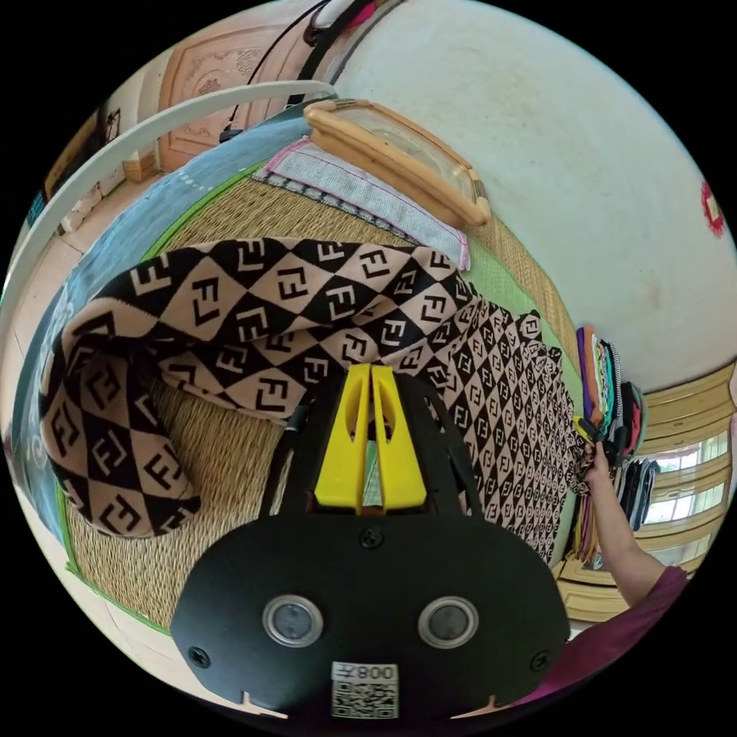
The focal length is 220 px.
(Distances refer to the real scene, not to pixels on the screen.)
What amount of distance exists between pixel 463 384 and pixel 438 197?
300mm

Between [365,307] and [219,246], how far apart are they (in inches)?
4.76

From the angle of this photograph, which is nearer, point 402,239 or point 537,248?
point 402,239

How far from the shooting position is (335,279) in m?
0.160

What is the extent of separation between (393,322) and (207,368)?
0.165m

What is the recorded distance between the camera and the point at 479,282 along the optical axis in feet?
1.178

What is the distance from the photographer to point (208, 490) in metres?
0.129

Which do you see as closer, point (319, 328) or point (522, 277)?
point (319, 328)

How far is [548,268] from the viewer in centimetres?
62.1

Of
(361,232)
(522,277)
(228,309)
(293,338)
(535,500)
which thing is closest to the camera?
(228,309)

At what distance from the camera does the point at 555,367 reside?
0.438 meters

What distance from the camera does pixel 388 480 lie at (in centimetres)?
6.7

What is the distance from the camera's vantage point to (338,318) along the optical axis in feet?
0.553

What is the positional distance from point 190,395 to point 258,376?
6.1cm

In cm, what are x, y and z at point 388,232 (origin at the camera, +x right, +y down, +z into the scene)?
(2.7, -20.0, 26.8)

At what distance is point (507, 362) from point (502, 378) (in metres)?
0.040

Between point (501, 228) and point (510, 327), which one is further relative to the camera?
point (501, 228)

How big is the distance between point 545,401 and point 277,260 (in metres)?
0.564

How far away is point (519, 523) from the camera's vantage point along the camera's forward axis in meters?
0.298

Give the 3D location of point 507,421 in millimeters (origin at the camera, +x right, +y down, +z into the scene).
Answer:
(229, 78, 313)

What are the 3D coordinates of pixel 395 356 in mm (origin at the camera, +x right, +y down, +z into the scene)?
(25, -17, 205)

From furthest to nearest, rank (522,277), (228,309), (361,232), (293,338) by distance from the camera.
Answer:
(522,277) > (361,232) > (293,338) > (228,309)

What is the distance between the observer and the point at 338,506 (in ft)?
0.201
